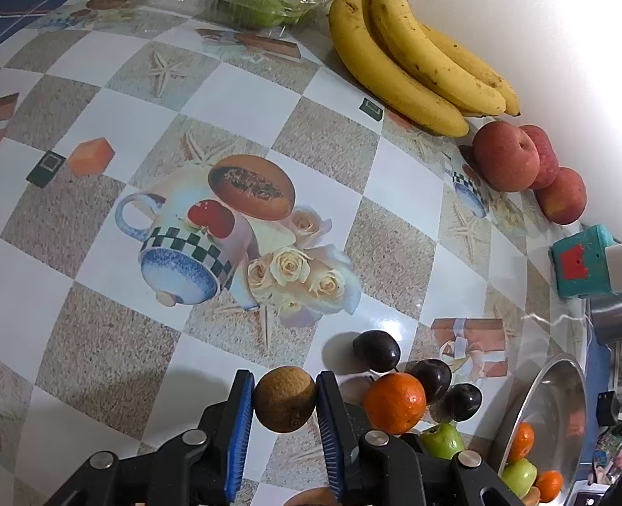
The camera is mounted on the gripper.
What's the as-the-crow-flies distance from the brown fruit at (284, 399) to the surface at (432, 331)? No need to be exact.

131 millimetres

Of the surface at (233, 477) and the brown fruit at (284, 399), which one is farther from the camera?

the brown fruit at (284, 399)

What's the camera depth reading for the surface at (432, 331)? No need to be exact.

192 millimetres

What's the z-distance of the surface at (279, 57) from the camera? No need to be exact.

220 millimetres

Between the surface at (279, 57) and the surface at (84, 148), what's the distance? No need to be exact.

166 millimetres

